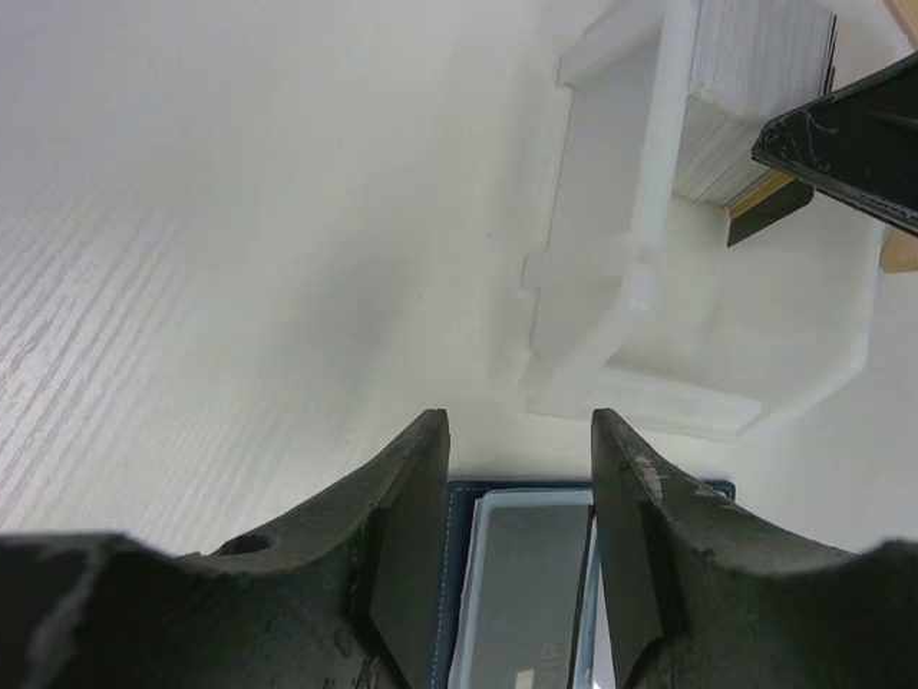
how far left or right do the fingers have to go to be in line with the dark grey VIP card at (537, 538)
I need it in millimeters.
6 mm to the right
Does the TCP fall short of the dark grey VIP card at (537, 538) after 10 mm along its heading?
yes
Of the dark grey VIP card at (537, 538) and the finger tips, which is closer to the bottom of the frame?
the dark grey VIP card at (537, 538)
